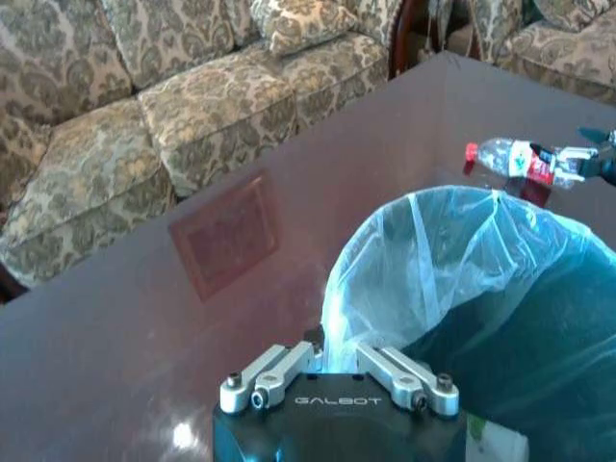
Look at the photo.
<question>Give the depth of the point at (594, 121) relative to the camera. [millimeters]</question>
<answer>That's 802 mm.</answer>
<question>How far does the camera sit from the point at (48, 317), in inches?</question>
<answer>Approximately 26.1 in.</answer>
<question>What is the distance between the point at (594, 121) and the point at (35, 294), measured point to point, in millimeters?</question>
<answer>Just about 1401 mm.</answer>
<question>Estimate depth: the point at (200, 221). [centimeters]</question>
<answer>Somewhere near 78.9 cm.</answer>
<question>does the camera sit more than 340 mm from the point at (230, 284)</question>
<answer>Yep</answer>
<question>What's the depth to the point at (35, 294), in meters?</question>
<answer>It's 0.709 m away.</answer>
